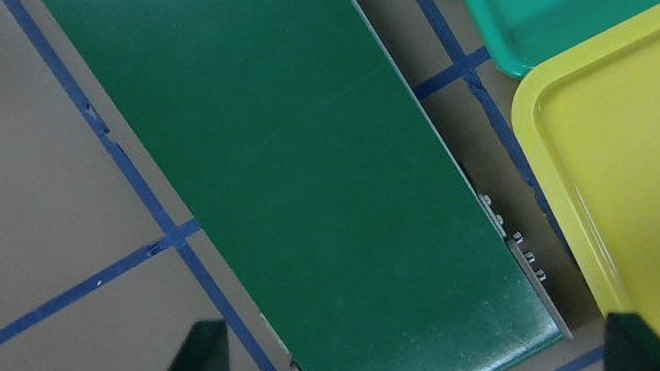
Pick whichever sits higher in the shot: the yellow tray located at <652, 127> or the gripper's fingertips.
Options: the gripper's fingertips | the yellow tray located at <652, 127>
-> the yellow tray located at <652, 127>
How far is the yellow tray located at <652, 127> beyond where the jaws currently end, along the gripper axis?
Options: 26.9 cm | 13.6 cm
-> 26.9 cm
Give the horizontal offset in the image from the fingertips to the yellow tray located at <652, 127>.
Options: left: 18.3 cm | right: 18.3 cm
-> right: 18.3 cm
